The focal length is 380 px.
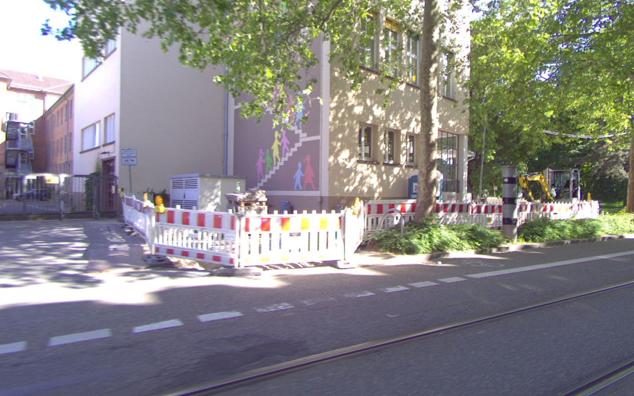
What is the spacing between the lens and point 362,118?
620 inches

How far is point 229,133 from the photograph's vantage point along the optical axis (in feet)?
64.3

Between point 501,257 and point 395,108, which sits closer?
point 501,257

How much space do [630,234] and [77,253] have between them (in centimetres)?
1795

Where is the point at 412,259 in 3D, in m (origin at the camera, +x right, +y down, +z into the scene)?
(2.17, 1.33, 8.68)

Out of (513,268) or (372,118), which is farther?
(372,118)

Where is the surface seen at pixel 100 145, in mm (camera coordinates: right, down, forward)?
(-10517, -2449, 18161)

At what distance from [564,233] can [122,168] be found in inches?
681

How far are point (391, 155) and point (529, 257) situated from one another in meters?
9.49

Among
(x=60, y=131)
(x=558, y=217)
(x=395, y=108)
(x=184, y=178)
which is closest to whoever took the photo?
(x=558, y=217)

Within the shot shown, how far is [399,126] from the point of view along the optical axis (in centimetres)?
1777

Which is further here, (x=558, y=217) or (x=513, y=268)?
(x=558, y=217)

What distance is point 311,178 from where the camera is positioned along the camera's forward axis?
1503cm

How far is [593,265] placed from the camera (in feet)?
26.1

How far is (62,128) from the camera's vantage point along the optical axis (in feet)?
174

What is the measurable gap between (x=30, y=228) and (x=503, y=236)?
14.8m

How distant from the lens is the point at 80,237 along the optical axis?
10417 millimetres

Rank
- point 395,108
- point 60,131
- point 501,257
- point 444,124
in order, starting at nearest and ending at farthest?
point 501,257 → point 395,108 → point 444,124 → point 60,131

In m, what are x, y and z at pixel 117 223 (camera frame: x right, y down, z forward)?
(-7.02, 0.88, 13.24)

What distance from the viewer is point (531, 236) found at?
39.7 feet

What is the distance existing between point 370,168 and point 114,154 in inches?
439

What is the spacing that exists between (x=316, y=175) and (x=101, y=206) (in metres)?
11.2

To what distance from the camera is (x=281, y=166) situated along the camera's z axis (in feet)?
53.8
